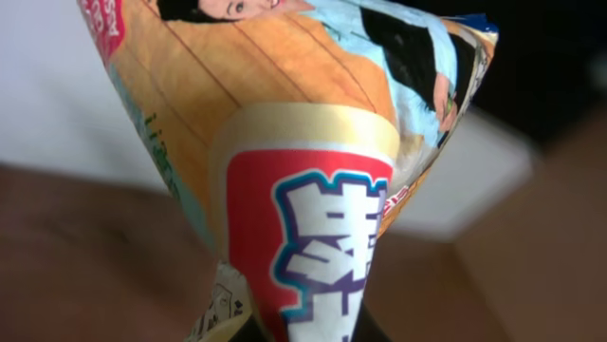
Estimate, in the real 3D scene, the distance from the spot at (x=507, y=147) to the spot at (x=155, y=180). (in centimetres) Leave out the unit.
79.6
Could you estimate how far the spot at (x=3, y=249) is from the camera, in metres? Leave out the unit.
0.396
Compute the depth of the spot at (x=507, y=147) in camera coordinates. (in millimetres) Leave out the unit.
749
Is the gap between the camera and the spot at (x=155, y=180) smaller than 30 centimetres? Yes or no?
no
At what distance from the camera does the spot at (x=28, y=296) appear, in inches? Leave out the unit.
14.9
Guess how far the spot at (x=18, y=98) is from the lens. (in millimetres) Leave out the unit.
399
